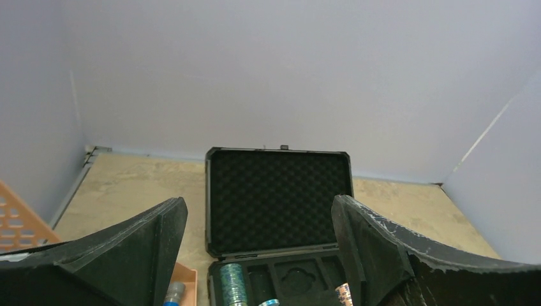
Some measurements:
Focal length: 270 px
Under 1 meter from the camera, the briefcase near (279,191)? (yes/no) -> Yes
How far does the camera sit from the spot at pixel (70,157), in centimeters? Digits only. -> 64.4
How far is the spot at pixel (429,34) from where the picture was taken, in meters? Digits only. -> 0.670
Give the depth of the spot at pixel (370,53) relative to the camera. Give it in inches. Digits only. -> 26.8
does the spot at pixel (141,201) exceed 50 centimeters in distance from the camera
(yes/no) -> Yes
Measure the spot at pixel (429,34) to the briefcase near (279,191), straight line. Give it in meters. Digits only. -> 0.536
